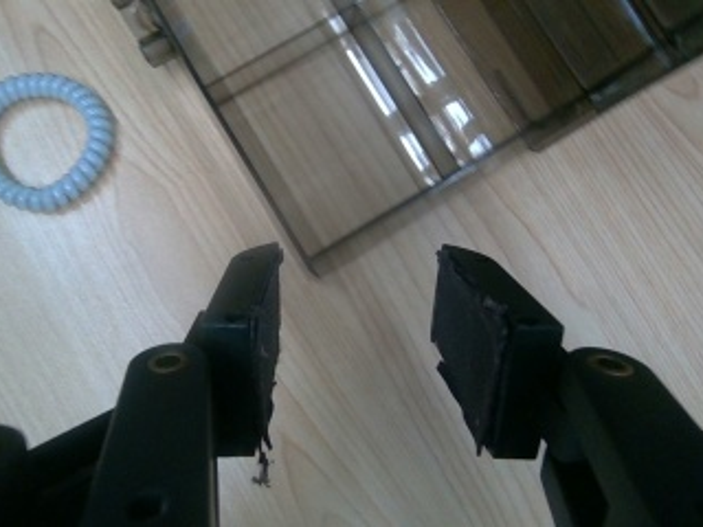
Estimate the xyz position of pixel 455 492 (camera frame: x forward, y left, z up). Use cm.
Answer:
(18.8, -4.0, -8.9)

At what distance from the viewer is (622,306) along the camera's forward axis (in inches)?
8.04

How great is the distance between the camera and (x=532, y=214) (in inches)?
7.90

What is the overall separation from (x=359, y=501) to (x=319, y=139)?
0.463ft

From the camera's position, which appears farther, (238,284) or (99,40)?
(99,40)

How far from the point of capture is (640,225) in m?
0.208

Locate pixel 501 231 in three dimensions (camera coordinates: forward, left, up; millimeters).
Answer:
(198, -60, 13)

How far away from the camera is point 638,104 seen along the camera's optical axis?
0.212 m

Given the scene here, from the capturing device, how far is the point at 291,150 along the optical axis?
0.187m

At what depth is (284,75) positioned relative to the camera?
188mm

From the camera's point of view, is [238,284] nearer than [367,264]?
Yes

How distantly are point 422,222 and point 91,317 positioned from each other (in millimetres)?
132

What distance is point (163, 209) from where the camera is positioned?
0.177 m

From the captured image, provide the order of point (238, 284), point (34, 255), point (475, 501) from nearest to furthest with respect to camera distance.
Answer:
point (238, 284) → point (34, 255) → point (475, 501)

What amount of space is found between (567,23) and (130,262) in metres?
0.171

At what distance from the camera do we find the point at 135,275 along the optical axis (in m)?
0.174

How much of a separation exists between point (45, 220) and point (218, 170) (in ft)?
0.223

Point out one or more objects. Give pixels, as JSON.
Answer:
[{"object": "coiled hair tie", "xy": [40, 139]}]
